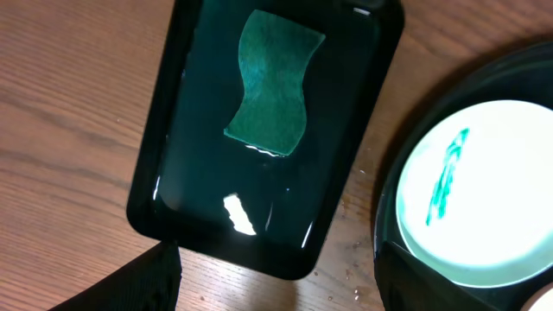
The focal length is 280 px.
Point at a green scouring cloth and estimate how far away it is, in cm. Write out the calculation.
Pixel: (279, 43)
Endpoints: (259, 147), (286, 20)
Size in pixels = √((286 − 259)² + (147 − 20)²) = 130 px
Real size ≈ 11.3 cm
Distance = focal length × real size ÷ size in pixels = 280 × 11.3 ÷ 130 = 24.3 cm
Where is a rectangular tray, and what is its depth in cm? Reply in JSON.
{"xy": [199, 168], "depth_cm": 29.0}
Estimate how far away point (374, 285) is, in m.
0.31
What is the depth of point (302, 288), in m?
0.31
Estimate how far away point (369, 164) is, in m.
0.29
